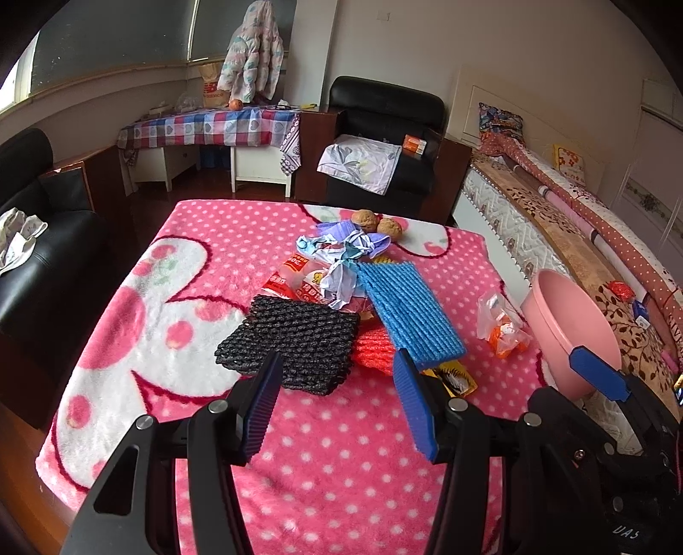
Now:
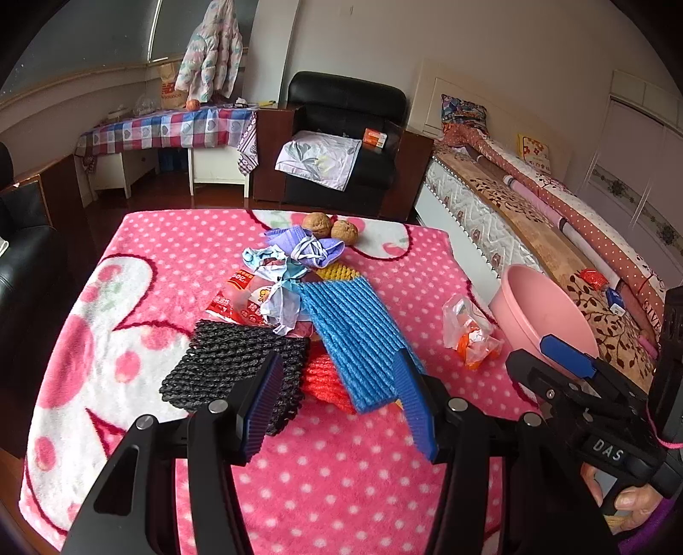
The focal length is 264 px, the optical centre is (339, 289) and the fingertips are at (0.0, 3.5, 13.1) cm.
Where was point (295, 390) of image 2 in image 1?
[346, 357]
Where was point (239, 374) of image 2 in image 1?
[294, 342]
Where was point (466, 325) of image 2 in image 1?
[498, 319]
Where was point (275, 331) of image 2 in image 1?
[330, 305]
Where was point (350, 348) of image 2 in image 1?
[401, 317]
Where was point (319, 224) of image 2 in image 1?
[366, 220]
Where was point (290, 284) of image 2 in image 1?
[348, 262]
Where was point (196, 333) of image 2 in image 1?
[253, 306]
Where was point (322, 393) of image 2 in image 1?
[370, 361]
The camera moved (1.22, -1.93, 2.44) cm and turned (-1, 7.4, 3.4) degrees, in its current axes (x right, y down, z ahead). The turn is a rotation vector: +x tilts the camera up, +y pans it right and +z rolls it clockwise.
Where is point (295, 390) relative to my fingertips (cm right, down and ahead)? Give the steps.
Match in image 1: (346, 357)
Lens distortion: too large to triangulate
Estimated depth ≈ 15.6 cm
Right of the camera ≈ -2.8 cm
Down from the camera ≈ 6.3 cm
Offset = (right, down, depth) − fingertips = (-2.8, 6.3, 15.6) − (0.0, 3.5, 13.1) = (-2.8, 2.8, 2.5) cm
Would closing now pinch that exact spot? no
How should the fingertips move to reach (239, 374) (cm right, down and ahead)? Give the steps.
Match in image 1: (294, 342)
Lens distortion: too large to triangulate
Estimated depth ≈ 16.2 cm
Right of the camera ≈ -6.8 cm
Down from the camera ≈ 5.7 cm
Offset = (right, down, depth) − fingertips = (-6.8, 5.7, 16.2) − (0.0, 3.5, 13.1) = (-6.8, 2.2, 3.1) cm
Would closing now pinch that exact spot? no
